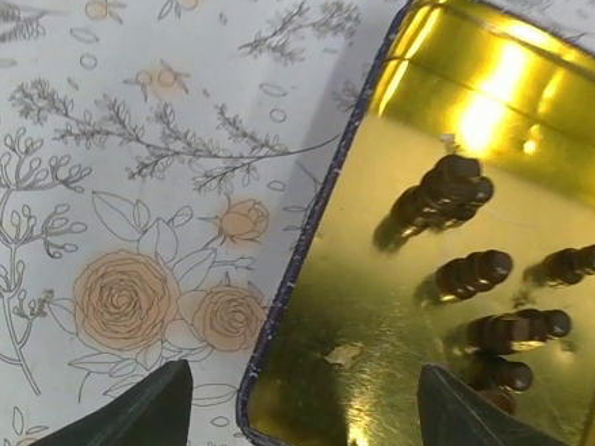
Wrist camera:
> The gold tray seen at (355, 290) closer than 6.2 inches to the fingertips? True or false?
True
